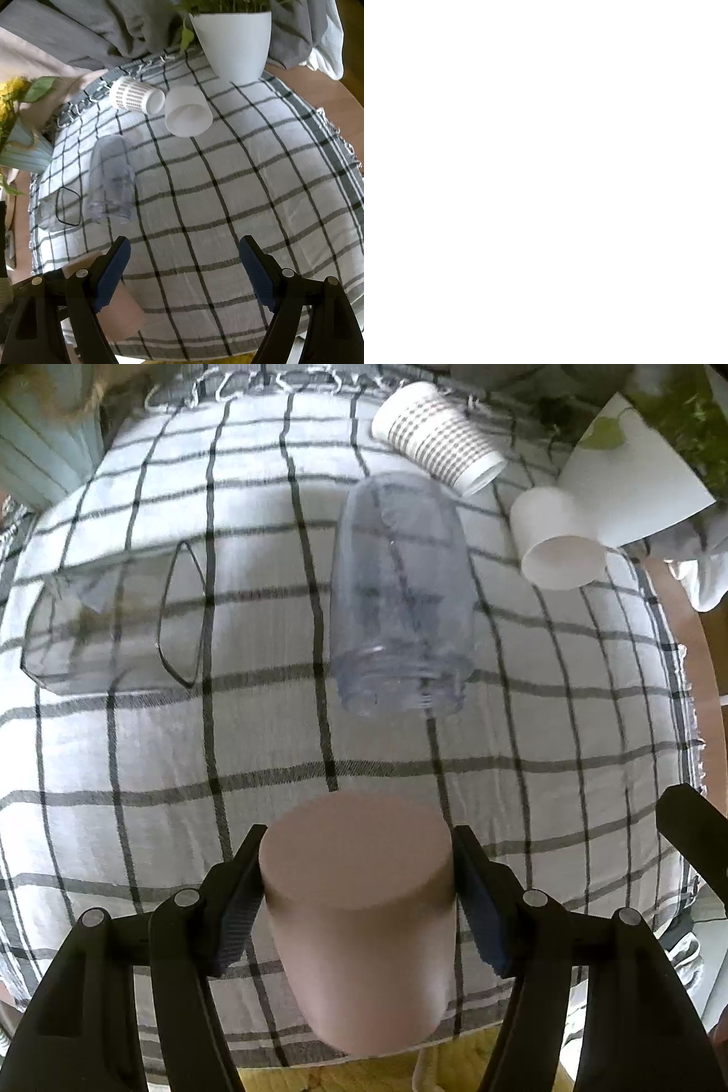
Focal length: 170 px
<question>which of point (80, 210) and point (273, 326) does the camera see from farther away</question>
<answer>point (80, 210)</answer>
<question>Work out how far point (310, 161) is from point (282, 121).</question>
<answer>approximately 3.1 inches</answer>
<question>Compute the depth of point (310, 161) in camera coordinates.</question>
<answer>approximately 7.8 inches</answer>
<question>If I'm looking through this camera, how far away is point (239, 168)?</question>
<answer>approximately 8.9 inches</answer>
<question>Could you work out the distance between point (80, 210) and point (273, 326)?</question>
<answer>approximately 12.9 inches</answer>
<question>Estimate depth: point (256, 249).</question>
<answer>approximately 3.4 inches</answer>
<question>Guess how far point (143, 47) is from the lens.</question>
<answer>approximately 13.3 inches</answer>
